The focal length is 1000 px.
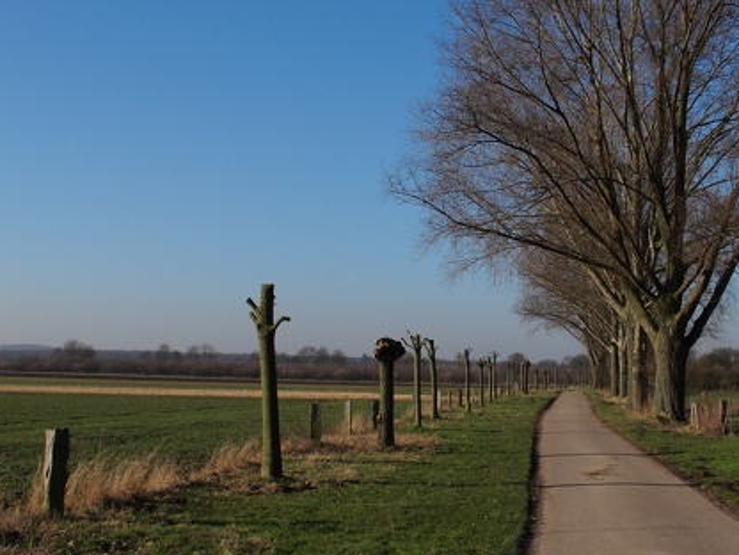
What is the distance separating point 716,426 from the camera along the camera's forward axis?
27.5 metres

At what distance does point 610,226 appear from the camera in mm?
31157

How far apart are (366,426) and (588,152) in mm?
11015

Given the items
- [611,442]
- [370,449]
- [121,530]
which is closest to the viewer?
[121,530]

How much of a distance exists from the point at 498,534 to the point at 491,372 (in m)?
51.0

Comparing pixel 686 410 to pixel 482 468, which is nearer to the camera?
pixel 482 468

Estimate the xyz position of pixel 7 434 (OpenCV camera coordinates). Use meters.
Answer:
(-12.95, 5.70, 37.56)

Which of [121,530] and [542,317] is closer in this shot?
[121,530]

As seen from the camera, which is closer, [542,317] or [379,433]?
[379,433]

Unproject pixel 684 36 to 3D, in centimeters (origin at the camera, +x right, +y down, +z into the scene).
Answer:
(903, -690, 2825)

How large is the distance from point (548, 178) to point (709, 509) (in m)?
17.7

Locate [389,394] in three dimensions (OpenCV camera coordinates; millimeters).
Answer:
(451, 2464, 21224)

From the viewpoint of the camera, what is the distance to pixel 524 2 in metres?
28.6

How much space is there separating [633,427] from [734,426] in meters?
3.30

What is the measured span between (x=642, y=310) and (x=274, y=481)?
1977cm

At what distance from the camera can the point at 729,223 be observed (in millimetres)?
27674

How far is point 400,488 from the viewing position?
14626 millimetres

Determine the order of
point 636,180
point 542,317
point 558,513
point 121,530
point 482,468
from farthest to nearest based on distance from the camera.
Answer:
point 542,317
point 636,180
point 482,468
point 558,513
point 121,530

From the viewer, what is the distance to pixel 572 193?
3026cm

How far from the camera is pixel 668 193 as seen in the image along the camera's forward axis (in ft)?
98.7

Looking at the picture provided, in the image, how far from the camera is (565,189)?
29992mm

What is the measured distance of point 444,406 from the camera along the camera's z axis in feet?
153

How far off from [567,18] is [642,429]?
1231 cm
